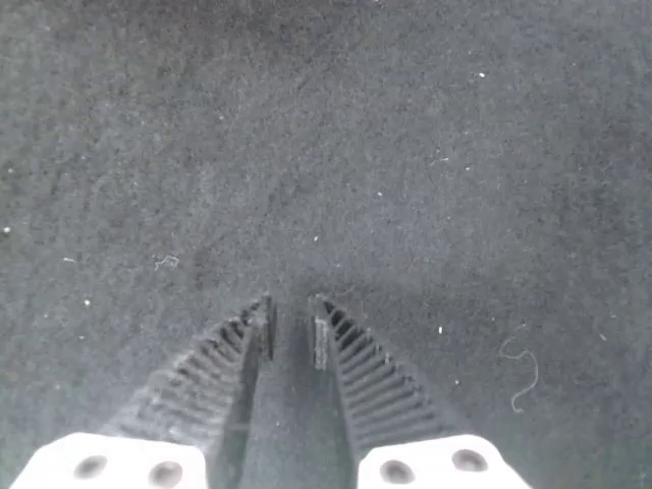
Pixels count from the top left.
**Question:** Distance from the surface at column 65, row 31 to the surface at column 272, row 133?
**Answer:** 2.9 inches.

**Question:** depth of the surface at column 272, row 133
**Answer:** 5.8 inches.

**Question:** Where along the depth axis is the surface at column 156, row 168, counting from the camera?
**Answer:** 5.7 inches.

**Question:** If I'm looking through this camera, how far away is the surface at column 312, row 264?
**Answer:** 5.7 inches.

